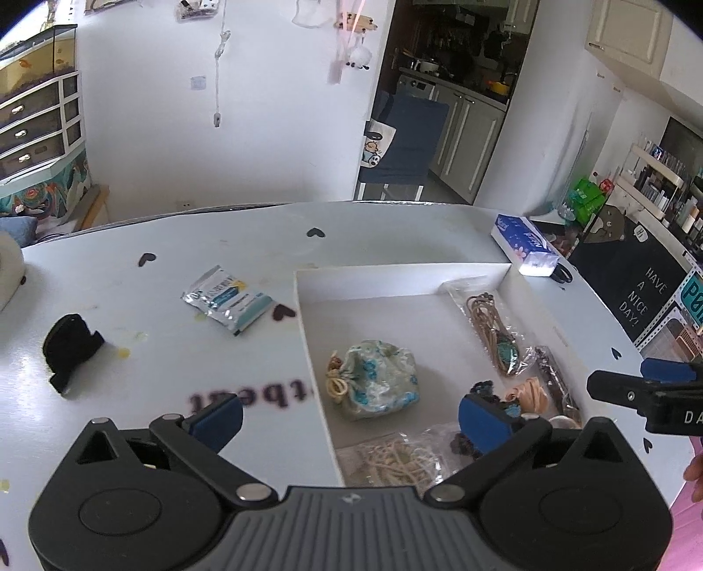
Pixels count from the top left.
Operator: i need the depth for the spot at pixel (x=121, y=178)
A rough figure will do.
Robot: 0.97 m
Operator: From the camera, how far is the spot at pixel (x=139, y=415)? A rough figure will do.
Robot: 0.25 m
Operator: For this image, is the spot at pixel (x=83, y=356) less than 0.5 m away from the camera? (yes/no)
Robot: yes
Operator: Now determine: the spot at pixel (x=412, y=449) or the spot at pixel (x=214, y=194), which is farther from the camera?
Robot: the spot at pixel (x=214, y=194)
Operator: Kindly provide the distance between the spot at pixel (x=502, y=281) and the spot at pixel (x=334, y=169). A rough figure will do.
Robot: 1.08 m
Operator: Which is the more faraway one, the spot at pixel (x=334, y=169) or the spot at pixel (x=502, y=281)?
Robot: the spot at pixel (x=334, y=169)
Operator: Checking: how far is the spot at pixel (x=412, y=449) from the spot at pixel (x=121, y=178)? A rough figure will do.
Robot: 1.37 m
